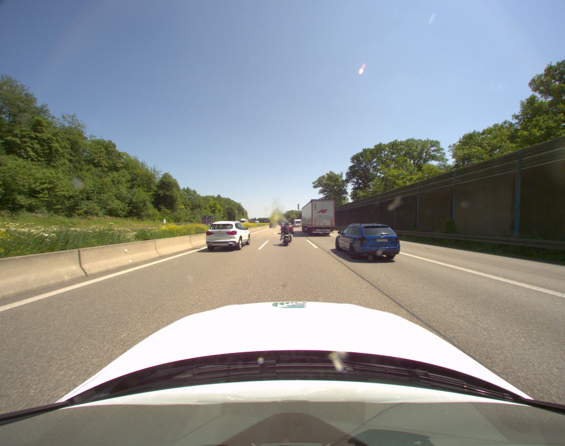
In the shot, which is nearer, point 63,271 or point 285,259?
point 63,271

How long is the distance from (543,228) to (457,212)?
492 centimetres

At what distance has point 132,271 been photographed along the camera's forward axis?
6.93 m

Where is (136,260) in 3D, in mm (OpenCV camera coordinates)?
(-5871, 1495, 8275)

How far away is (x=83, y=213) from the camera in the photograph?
34468mm

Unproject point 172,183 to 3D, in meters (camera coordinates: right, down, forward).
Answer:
(-33.50, -11.02, 62.12)

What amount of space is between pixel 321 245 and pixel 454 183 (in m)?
10.4

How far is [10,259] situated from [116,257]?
2.86 m

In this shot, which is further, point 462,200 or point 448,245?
point 462,200

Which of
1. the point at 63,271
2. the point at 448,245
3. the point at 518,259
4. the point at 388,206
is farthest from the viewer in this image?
the point at 388,206

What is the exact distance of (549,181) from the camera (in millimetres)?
9337

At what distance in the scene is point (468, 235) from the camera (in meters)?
13.1

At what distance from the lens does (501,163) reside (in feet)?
37.8

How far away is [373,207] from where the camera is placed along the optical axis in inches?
1115

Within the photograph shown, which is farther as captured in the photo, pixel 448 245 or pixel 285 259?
pixel 448 245

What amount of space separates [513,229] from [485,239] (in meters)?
1.48

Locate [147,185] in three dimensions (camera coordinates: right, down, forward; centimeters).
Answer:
(-3777, -968, 5741)

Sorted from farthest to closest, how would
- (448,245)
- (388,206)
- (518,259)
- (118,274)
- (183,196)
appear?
1. (183,196)
2. (388,206)
3. (448,245)
4. (518,259)
5. (118,274)

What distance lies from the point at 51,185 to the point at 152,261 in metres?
34.0

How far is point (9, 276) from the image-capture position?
4.65 m

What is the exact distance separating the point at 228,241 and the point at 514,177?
15.0 meters

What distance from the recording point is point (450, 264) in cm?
733

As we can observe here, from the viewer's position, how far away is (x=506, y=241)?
9688 mm
